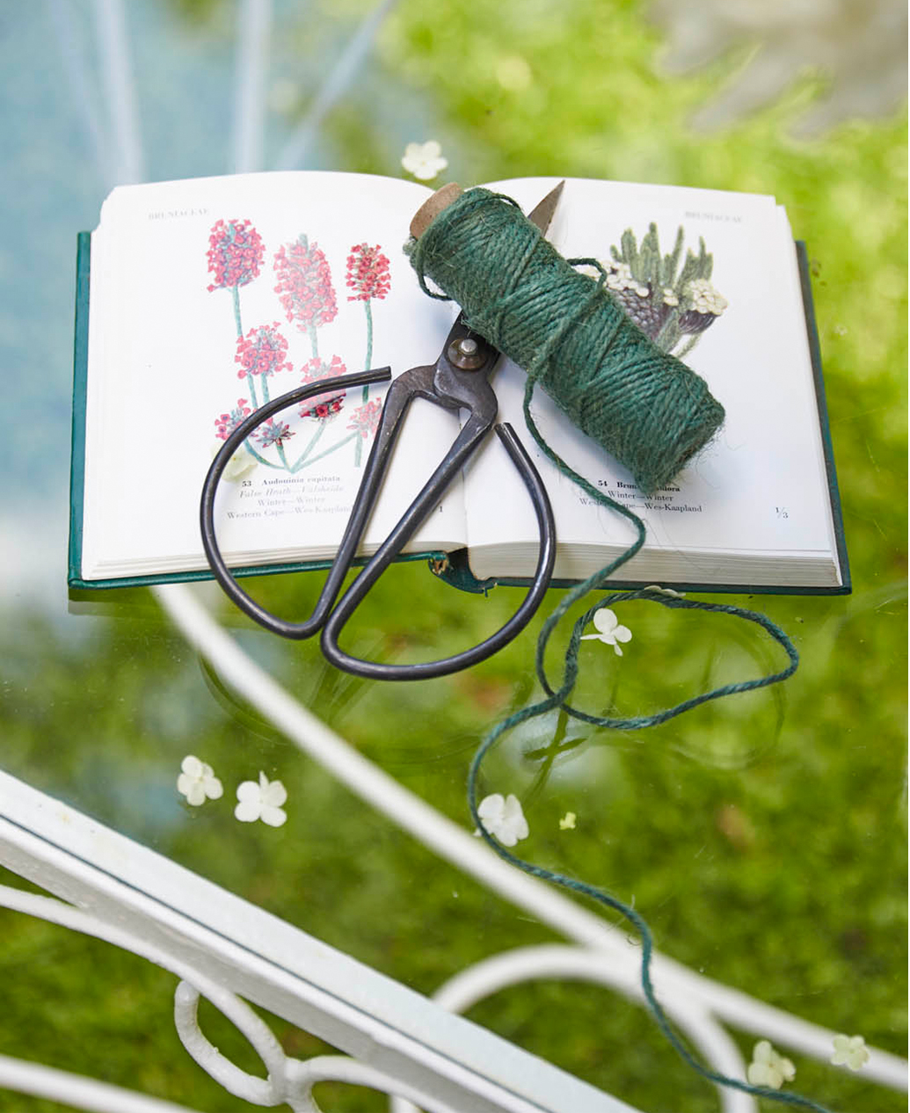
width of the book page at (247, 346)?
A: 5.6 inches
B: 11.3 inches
A
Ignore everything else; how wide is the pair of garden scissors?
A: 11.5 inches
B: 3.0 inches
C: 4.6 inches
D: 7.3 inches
C
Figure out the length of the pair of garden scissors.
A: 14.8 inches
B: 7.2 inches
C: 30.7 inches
B
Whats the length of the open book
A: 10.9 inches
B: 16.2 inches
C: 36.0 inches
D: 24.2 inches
A
